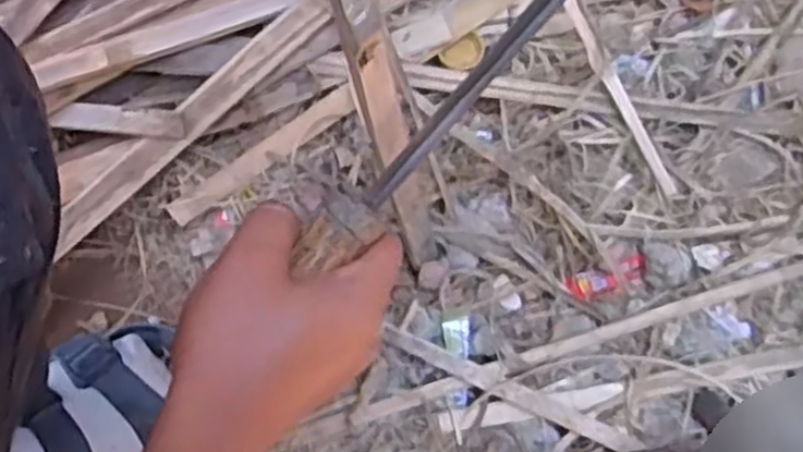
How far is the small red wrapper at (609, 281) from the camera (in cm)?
70.8
